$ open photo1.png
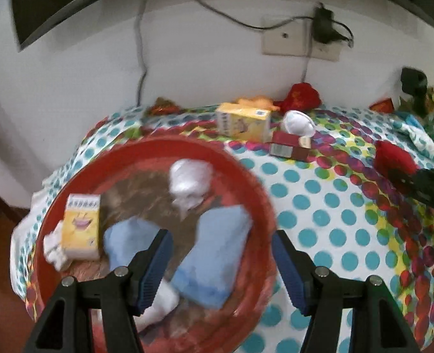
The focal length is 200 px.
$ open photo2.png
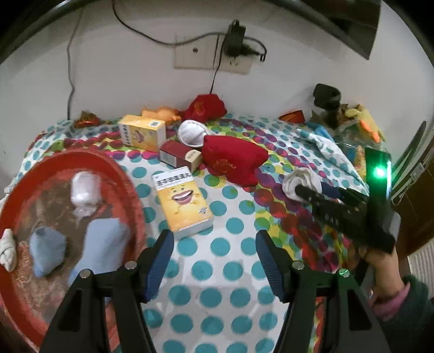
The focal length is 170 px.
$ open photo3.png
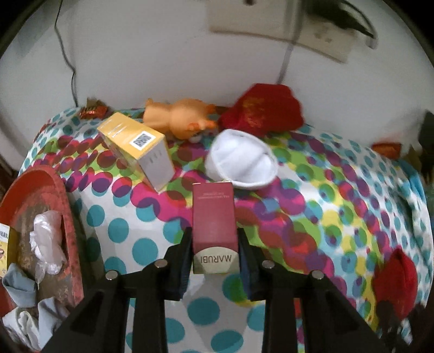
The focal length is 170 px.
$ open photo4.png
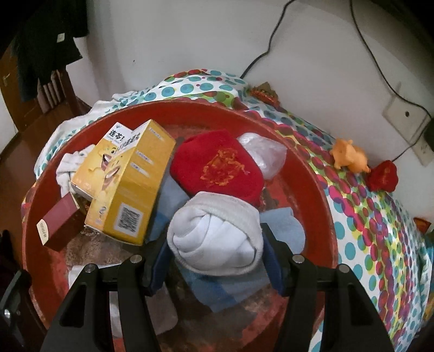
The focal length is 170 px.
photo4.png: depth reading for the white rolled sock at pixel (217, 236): 9 cm
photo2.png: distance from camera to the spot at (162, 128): 25 cm
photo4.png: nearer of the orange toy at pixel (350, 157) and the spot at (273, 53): the orange toy at pixel (350, 157)
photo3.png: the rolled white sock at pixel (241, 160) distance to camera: 12 cm
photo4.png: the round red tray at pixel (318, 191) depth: 15 cm
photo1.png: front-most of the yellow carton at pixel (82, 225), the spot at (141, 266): the spot at (141, 266)
